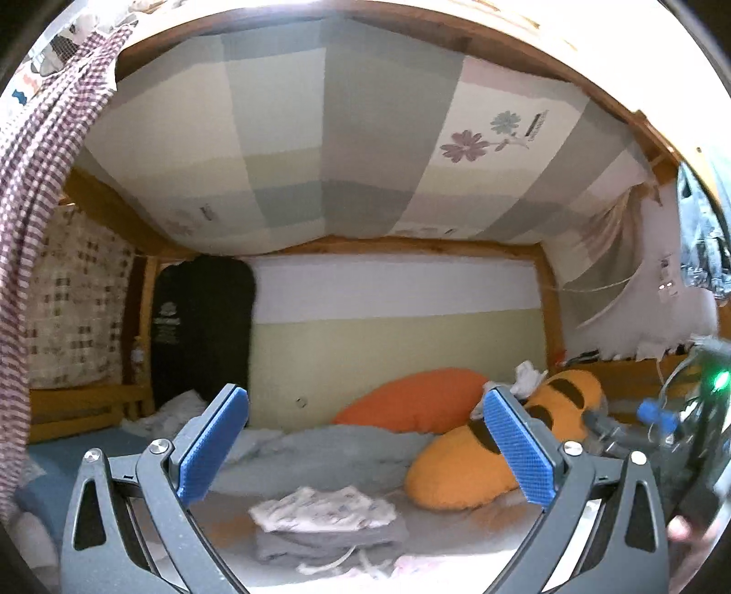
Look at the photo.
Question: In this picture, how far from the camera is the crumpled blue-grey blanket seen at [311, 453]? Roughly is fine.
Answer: Roughly 77cm from the viewpoint.

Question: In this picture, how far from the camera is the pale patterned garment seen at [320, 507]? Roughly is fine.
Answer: Roughly 42cm from the viewpoint.

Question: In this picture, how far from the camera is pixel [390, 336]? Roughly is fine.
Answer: Roughly 117cm from the viewpoint.

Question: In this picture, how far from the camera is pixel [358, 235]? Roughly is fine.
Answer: Roughly 108cm from the viewpoint.

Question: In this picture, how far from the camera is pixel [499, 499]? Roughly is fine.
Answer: Roughly 49cm from the viewpoint.

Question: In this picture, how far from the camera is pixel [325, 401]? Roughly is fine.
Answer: Roughly 109cm from the viewpoint.

